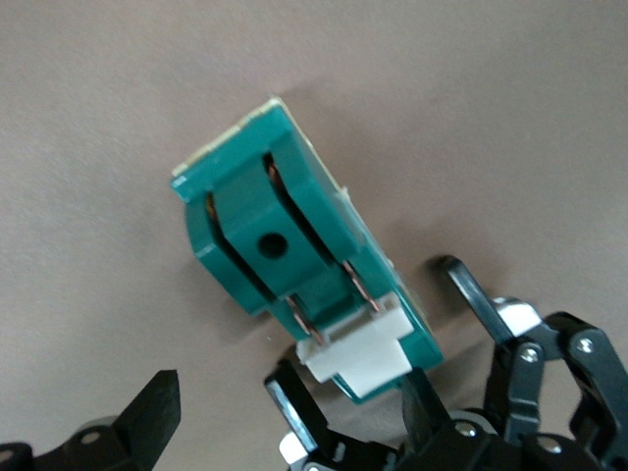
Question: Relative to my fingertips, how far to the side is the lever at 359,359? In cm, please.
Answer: Estimate: 2.5 cm right.

